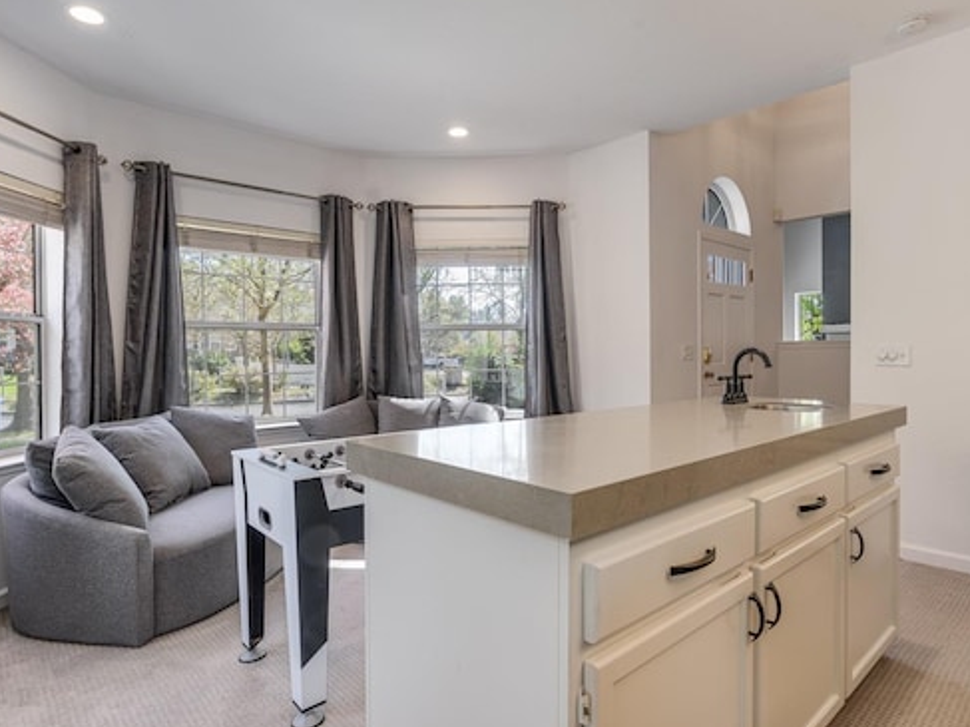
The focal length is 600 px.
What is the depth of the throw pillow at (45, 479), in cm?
261.1
